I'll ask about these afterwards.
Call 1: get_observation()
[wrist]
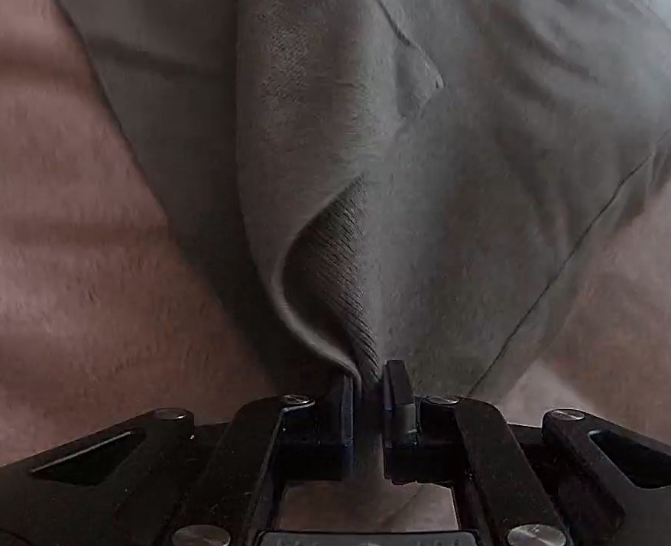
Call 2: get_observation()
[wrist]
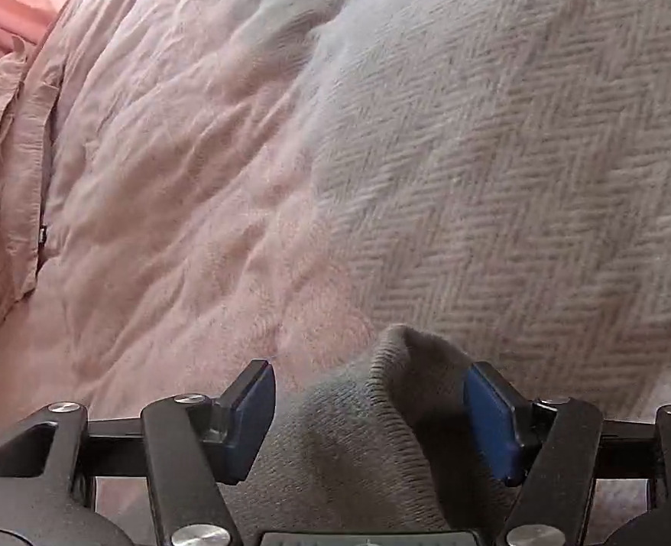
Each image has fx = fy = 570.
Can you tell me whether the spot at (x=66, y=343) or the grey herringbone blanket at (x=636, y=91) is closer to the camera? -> the grey herringbone blanket at (x=636, y=91)
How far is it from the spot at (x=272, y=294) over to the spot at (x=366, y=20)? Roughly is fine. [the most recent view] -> 0.16 metres
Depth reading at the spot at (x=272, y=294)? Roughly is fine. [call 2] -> 0.29 metres
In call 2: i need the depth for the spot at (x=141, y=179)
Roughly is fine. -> 0.47 metres
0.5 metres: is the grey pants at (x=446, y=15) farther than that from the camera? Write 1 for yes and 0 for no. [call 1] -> 0
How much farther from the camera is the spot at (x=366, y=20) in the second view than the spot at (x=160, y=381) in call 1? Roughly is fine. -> 0.13 metres
